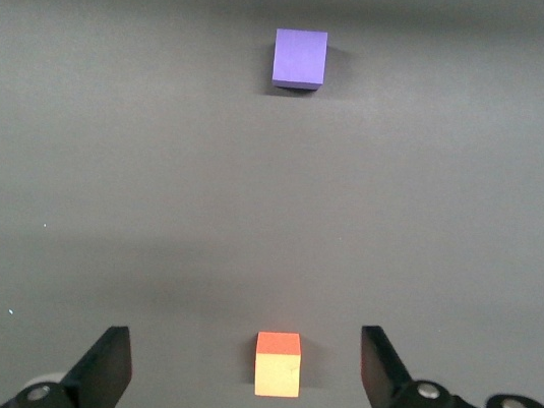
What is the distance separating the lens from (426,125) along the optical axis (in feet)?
1.751

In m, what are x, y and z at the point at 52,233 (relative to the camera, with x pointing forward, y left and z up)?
(0.571, 0.324, -0.044)

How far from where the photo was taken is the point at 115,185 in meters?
0.557

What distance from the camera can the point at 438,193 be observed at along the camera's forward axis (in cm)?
54.8

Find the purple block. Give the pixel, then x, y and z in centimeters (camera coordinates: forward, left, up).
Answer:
(301, 57), at (46.7, -3.5, 17.4)

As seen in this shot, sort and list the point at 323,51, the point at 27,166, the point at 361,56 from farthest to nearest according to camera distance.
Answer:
the point at 27,166
the point at 361,56
the point at 323,51

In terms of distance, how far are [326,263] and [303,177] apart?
0.419 feet

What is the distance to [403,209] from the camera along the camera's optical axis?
553mm

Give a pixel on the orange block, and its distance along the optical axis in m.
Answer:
(278, 364), 0.531 m

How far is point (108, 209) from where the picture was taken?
56.3 centimetres

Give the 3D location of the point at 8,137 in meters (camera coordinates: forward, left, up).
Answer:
(0.549, 0.377, 0.094)

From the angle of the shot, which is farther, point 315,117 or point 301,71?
point 315,117

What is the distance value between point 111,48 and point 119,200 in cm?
21.0

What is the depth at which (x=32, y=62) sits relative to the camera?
0.532 m

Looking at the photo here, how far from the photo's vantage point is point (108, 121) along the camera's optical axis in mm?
542

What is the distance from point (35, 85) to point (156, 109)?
0.174 meters

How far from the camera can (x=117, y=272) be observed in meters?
0.578

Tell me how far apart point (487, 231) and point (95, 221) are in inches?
22.05

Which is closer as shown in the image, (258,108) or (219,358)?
(258,108)
